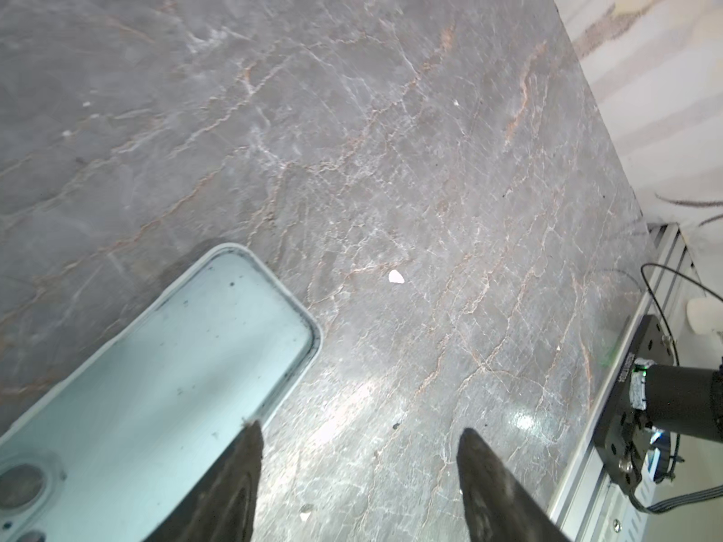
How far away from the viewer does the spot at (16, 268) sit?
4.7 in
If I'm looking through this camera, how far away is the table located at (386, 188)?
8.4 in
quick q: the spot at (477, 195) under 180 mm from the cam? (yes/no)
No
